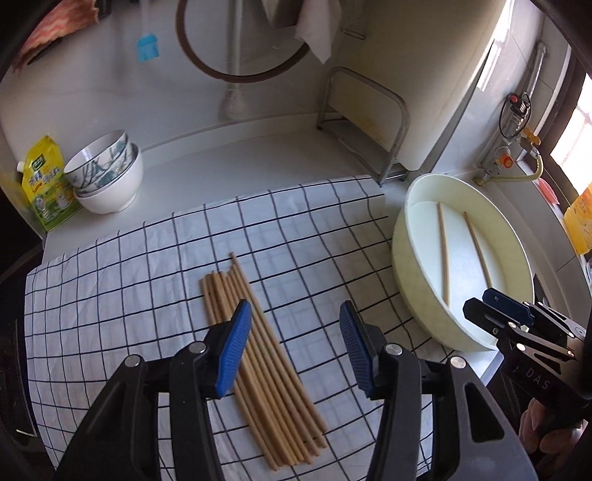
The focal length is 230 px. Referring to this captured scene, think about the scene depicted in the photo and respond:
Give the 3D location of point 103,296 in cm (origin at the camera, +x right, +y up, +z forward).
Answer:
(-25.7, -6.5, 21.8)

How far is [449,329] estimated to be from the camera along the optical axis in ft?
0.61

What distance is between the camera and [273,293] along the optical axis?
25.7cm

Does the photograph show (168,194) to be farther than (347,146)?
No

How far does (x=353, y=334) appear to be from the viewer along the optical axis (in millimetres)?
89

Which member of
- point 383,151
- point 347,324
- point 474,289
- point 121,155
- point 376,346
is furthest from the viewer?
point 383,151

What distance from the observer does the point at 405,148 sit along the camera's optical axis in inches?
11.70

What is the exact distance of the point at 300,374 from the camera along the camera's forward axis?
0.692ft

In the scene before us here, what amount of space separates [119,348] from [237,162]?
35.0 centimetres

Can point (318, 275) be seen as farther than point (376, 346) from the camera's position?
Yes

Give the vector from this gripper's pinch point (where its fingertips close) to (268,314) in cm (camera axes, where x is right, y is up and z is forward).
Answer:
(-2.9, -3.9, 11.3)

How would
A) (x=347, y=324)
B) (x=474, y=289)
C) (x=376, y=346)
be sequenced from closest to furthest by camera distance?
(x=376, y=346)
(x=347, y=324)
(x=474, y=289)

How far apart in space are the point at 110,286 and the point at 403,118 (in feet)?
1.56

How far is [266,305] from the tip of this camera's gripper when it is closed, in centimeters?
12.6

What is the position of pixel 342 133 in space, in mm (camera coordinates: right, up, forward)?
(100, 244, 431)

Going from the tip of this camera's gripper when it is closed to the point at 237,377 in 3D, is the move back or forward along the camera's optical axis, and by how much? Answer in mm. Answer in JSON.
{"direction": "forward", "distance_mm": 68}

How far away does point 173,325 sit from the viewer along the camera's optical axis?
0.720ft

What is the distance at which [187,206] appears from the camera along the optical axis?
31.7 cm

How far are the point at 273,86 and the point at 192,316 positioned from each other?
16.05 inches

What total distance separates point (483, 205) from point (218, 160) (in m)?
0.50

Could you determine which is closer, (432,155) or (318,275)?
(318,275)

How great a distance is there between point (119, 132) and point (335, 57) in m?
0.41

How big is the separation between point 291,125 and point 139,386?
49.8 cm

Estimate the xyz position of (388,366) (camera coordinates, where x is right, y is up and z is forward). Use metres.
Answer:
(0.033, -0.042, 0.067)

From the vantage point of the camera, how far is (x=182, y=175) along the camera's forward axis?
35.1 cm

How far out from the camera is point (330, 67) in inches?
13.68

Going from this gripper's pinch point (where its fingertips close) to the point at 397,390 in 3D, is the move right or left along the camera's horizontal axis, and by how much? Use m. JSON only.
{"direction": "right", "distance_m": 0.031}
